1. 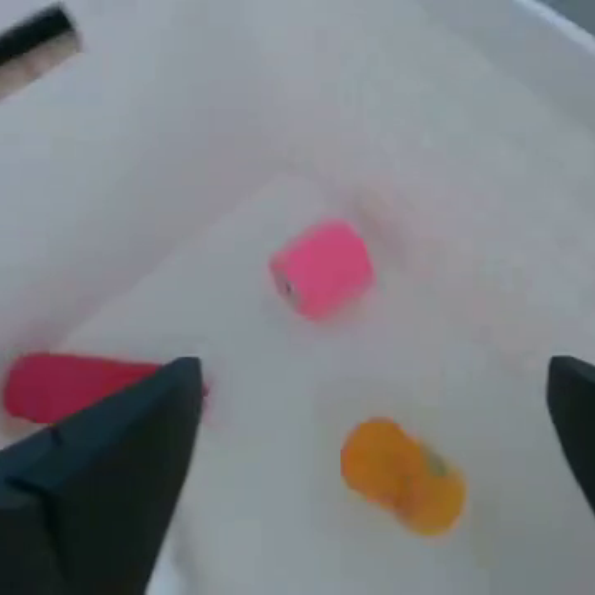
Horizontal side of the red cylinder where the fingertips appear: right
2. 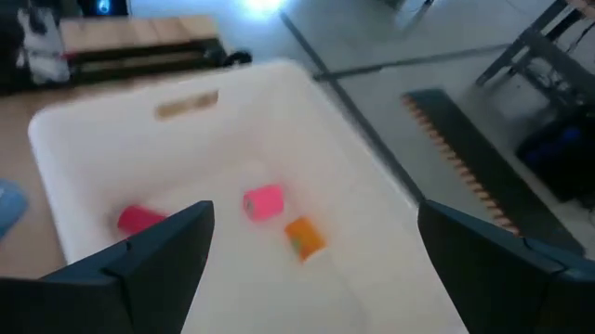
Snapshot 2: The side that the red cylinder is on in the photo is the left.
